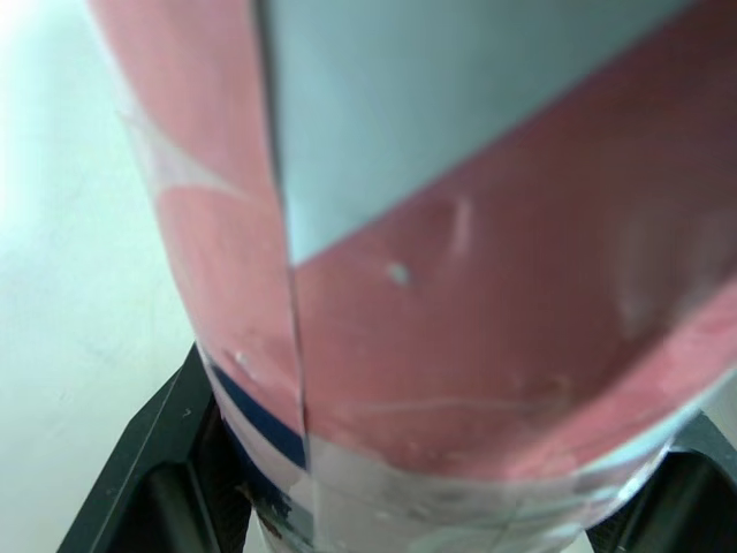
How much distance separates the camera from the surface at (704, 122)? Roughly is fine.
Answer:
47 mm
depth from camera for the surface at (484, 141)
Roughly is fine.
Answer:
47 mm
Who's farther from the camera here, the surface at (45, 409) or the surface at (609, 86)?
Answer:
the surface at (45, 409)
Which one is closer to the lens, the surface at (448, 269) or the surface at (9, 287), in this image?
Answer:
the surface at (448, 269)
How far does the surface at (162, 434) lie from the point of view of this shot? Roughly is fine.
Answer:
61 mm
I'm wondering how far the surface at (704, 122) is from the surface at (484, 141). Roughly is fine.
Answer:
24 mm
Let me check the distance from the surface at (609, 86) to the surface at (448, 269). Roughly is fine.
Answer:
26 mm
